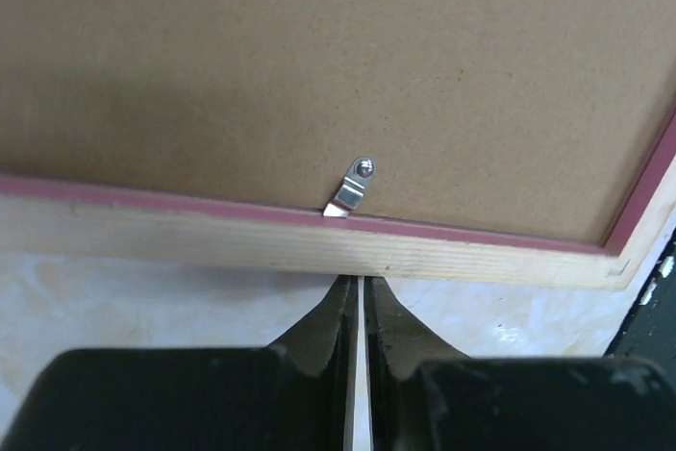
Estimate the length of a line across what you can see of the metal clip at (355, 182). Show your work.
Actual span: about 2.3 cm
Endpoints: (334, 217), (370, 159)
Apparent span = sqrt((370 - 334)^2 + (217 - 159)^2) = 68 px
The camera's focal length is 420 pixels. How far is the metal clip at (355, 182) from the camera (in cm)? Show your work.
Depth = focal length * actual span / apparent span = 420 * 2.3 / 68 = 14.2 cm
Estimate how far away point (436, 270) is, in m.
0.153
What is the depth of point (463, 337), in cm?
18.5
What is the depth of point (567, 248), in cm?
17.0
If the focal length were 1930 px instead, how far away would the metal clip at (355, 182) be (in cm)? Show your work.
Depth = focal length * actual span / apparent span = 1930 * 2.3 / 68 = 65.3 cm
